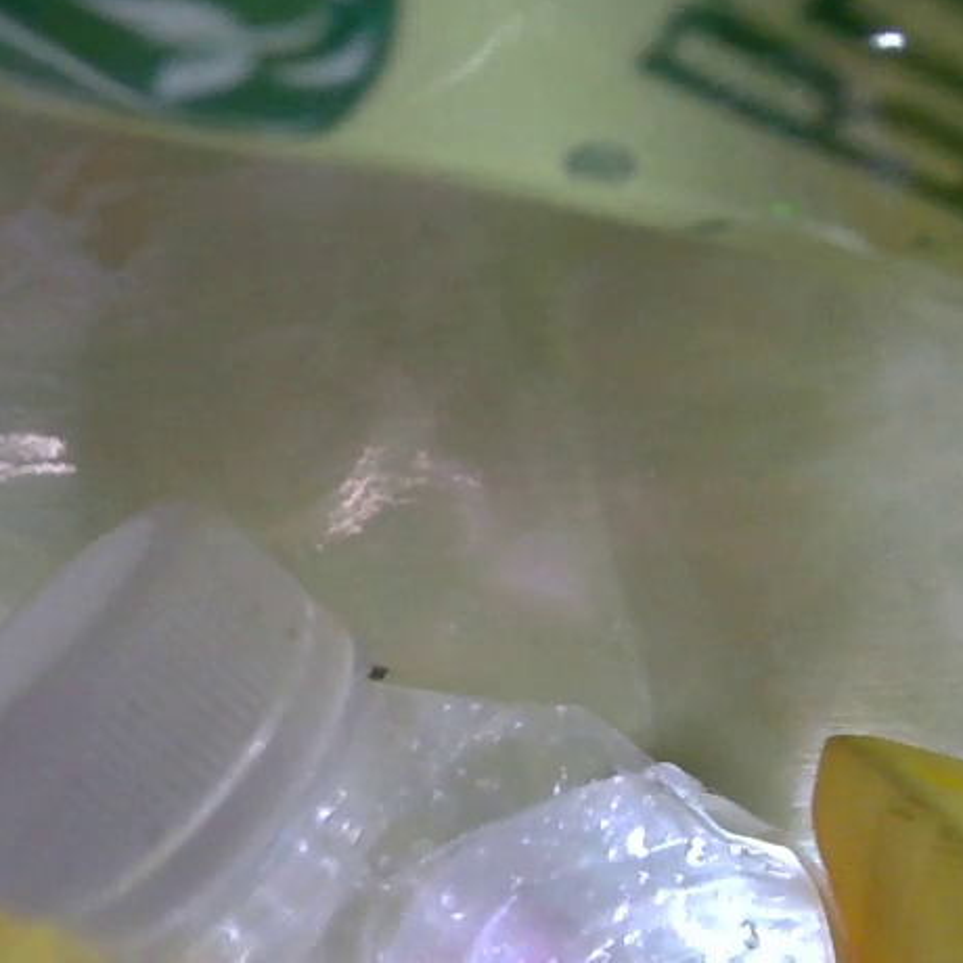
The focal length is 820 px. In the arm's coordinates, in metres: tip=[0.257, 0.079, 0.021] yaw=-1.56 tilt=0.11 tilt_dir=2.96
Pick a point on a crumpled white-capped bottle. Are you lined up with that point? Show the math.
Crumpled white-capped bottle: at (114, 744)
Going straight down, the gripper lands at: (488, 687)
Offset right in the picture ≈ -0.037 m
Offset up in the picture ≈ 0.014 m (measured in the arm's xy plane; from this camera angle, the point appears below the landing spot)
Picture right, in the arm's axes = (cos(yaw), sin(yaw)) = (cos(-1.56), sin(-1.56)) = (0.011, -1.000)
Picture up, in the arm's axes = (-sin(yaw), cos(yaw)) = (1.000, 0.011)
Move = offset right · picture right + offset up · picture up = -0.037 · (0.011, -1.000) + 0.014 · (1.000, 0.011) = (0.014, 0.037) m
Goal = tip + move = (0.257, 0.079) + (0.014, 0.037) = (0.271, 0.116) m
Distance to move = √(0.014² + 0.037²) = 0.040 m
Lined up (within 0.02 m)? 0.040 ≥ 0.02, so no
